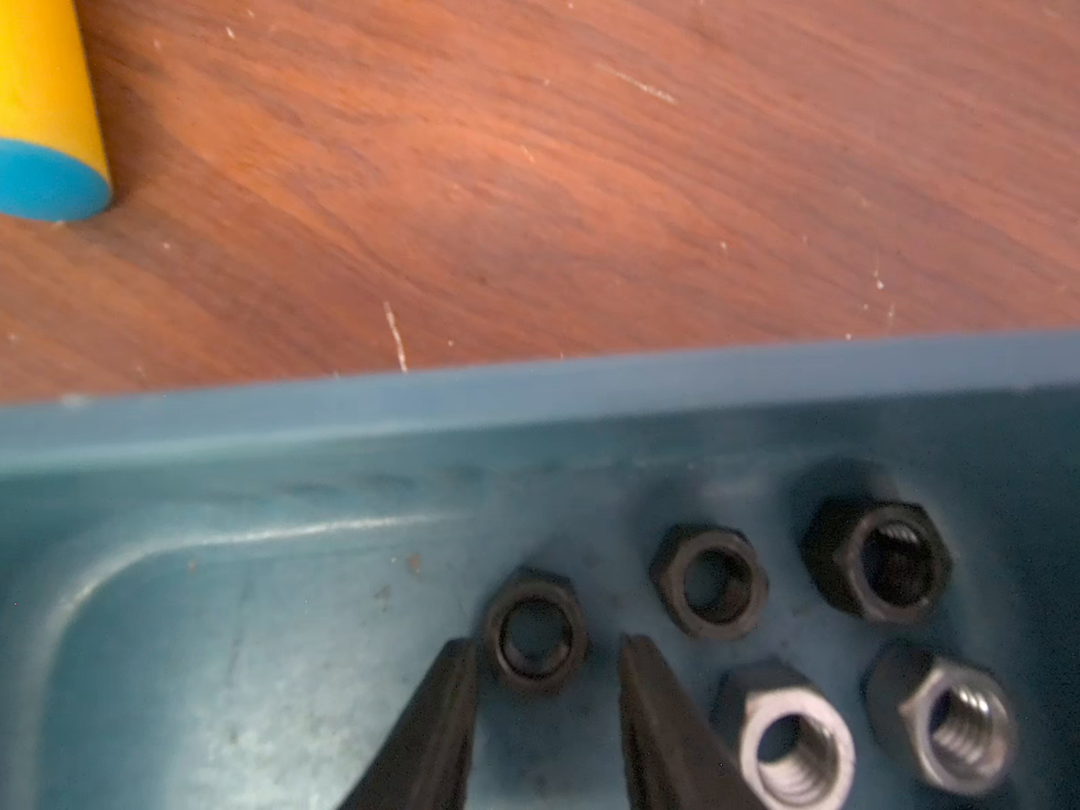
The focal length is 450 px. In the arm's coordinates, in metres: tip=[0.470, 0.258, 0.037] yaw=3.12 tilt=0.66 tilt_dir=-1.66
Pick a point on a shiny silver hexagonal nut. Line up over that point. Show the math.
Shiny silver hexagonal nut: at (938, 707)
Going straight down, the gripper lands at: (555, 670)
Offset right in the image ≈ 0.086 m
Offset up in the image ≈ -0.009 m
Image right, in the arm's axes = (cos(yaw), sin(yaw)) = (cos(3.12), sin(3.12)) = (-1.000, 0.022)
Image up, in the arm's axes = (-sin(yaw), cos(yaw)) = (-0.022, -1.000)
Move = offset right × image right + offset up × image up = 0.086 × (-1.000, 0.022) + (-0.009) × (-0.022, -1.000) = (-0.086, 0.011) m
Target = tip + move = (0.470, 0.258) + (-0.086, 0.011) = (0.384, 0.269) m
Distance to move = √((-0.086)² + 0.011²) = 0.087 m
Lined up before moving (within 0.02 m)? 0.087 ≥ 0.02, so no
